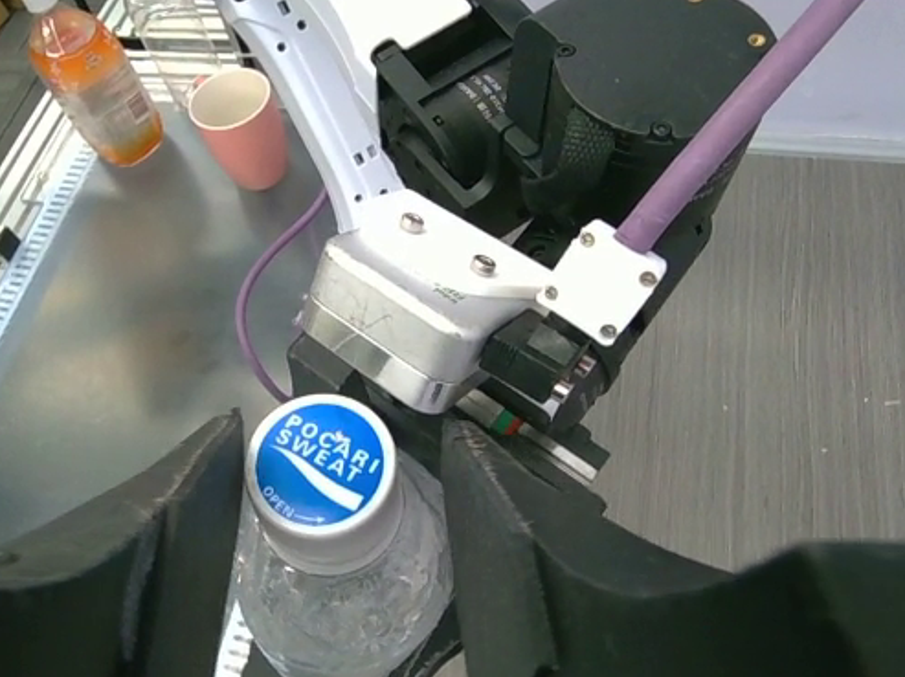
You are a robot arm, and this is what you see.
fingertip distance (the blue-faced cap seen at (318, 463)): 1.9 centimetres
